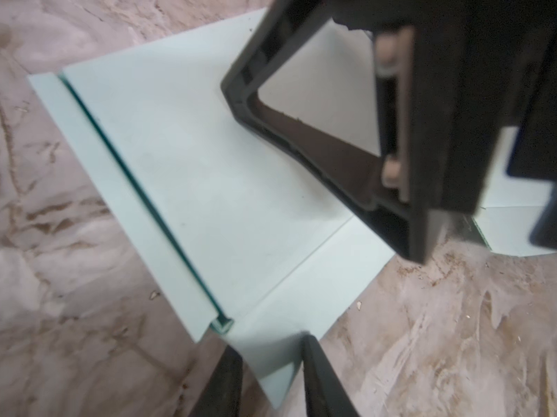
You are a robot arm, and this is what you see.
Point (187, 369) is how far from the camera?

9.6 cm

What's the z-distance of point (79, 343) from the camera?

8.9 cm

how far away is point (347, 202) from the camera in this shot

6.9 cm

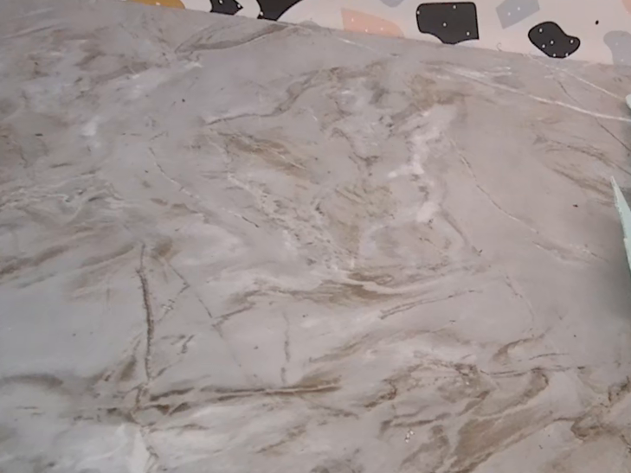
Point (227, 429) is how far from the camera?

25.6 cm

What's the z-distance of point (445, 118) from the camera?

45.0 cm

how far away is point (59, 446) from the camera in this shot

25.9 cm

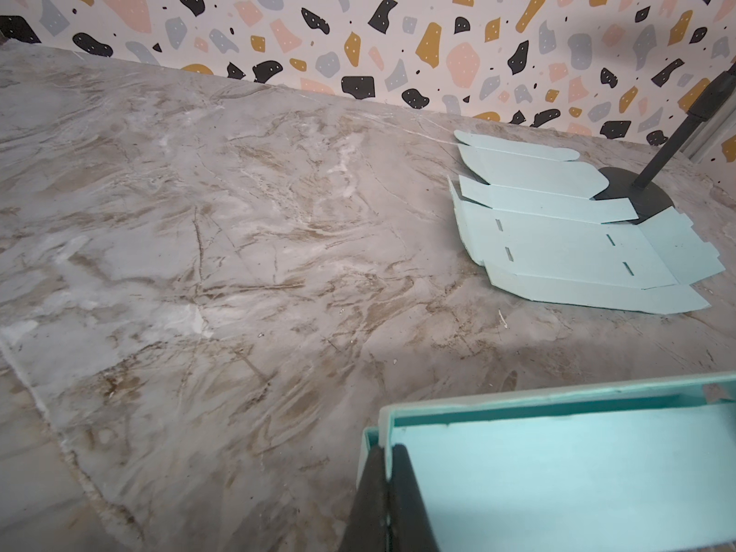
Point (514, 171) is how far from the camera?

43.1 cm

What's the z-distance of point (318, 164) from the camera?

38.7 cm

how far away is point (58, 36) from the camera in this shot

50.2 cm

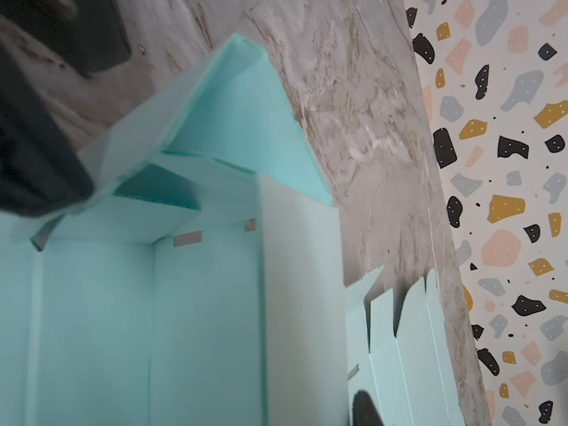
Point (526, 158) is how far from the camera?

42.6 cm

What's the z-distance of point (89, 0) from the camera?

8.9 cm

how far away is point (82, 375) from the camera in this shot

12.7 cm

